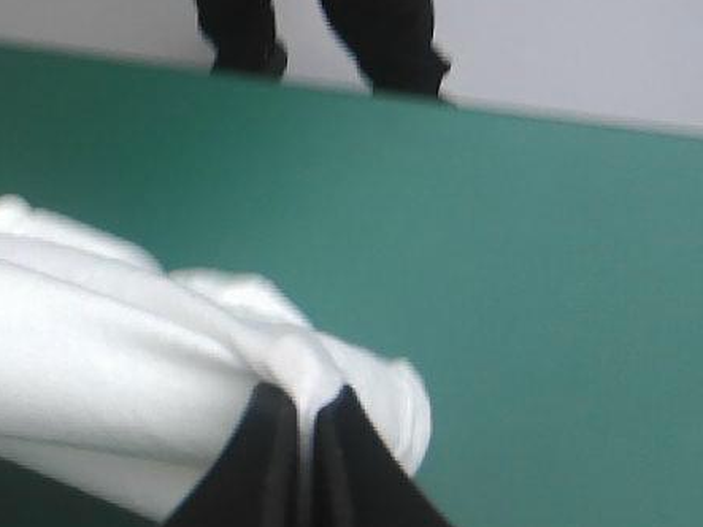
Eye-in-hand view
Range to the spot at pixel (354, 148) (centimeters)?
43.5 cm
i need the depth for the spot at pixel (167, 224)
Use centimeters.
40.1 cm
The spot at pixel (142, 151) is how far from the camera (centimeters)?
42.3 cm
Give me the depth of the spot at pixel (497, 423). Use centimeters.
36.4 cm
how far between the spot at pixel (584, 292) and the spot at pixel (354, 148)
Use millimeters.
142 mm
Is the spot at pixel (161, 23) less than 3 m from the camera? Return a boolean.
true
